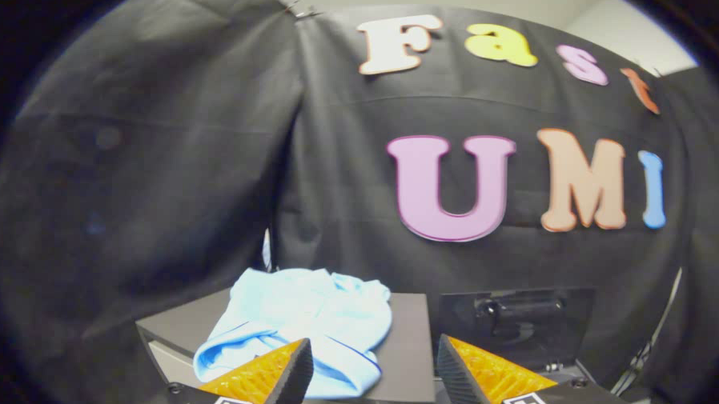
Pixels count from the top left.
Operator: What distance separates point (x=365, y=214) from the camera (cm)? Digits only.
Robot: 69.6
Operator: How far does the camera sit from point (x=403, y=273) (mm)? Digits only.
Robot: 655
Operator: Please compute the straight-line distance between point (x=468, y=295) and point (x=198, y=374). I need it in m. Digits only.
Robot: 0.438
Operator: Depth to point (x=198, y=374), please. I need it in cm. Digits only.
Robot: 14.3
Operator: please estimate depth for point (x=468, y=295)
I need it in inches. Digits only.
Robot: 16.3
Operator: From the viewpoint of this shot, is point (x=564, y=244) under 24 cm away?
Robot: Nope.
